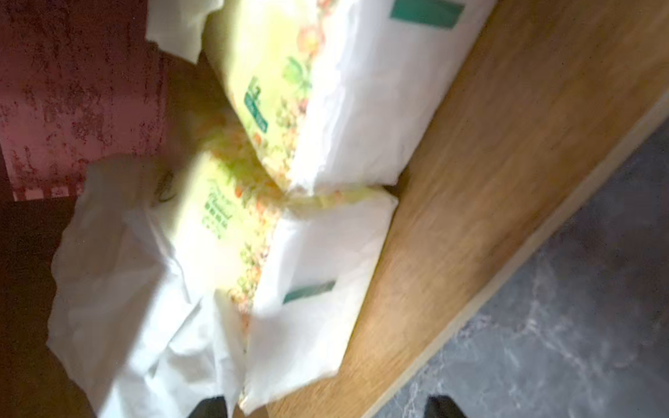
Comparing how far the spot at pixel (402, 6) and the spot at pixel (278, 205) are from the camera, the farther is the spot at pixel (278, 205).
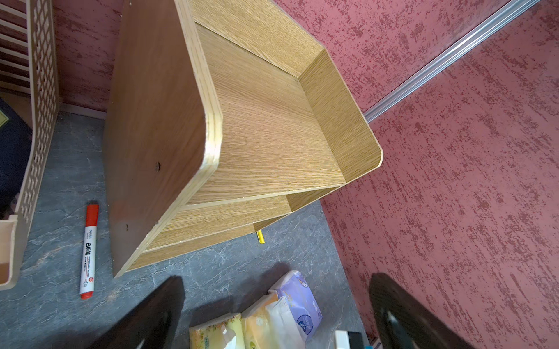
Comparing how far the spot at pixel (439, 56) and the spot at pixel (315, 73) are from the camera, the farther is the spot at pixel (439, 56).
